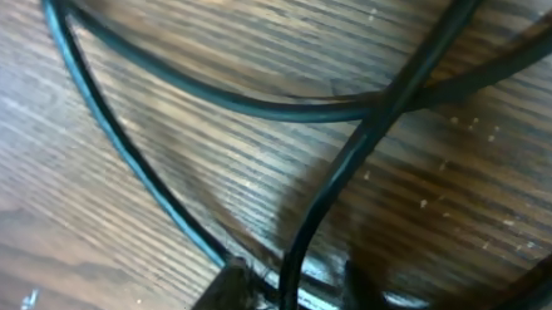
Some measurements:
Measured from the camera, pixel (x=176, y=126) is 0.11 metres away.
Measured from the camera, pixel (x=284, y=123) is 0.10 metres away.
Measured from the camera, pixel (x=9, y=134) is 0.15 metres away.
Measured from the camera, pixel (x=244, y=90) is 0.10 metres away.
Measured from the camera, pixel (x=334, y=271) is 0.11 metres away.
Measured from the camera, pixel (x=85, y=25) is 0.11 metres away.
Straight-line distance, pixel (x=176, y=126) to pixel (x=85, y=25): 0.04 metres.
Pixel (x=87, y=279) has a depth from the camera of 0.15 metres.
